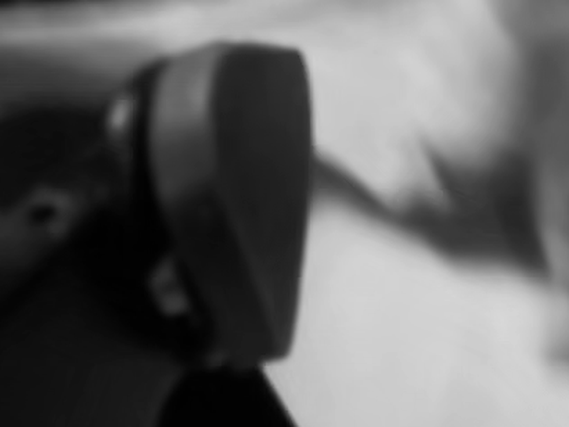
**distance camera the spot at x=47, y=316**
7.6 cm or so.

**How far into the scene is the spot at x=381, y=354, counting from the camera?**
32.2 cm from the camera.

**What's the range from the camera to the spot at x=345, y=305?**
I'd estimate 35.1 cm.

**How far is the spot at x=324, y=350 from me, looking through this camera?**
36.2 cm from the camera.

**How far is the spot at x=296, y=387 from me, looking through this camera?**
Estimated at 38.2 cm.

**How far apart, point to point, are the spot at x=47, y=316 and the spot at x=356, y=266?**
About 27.6 cm apart.

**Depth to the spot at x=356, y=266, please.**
I'd say 34.7 cm.

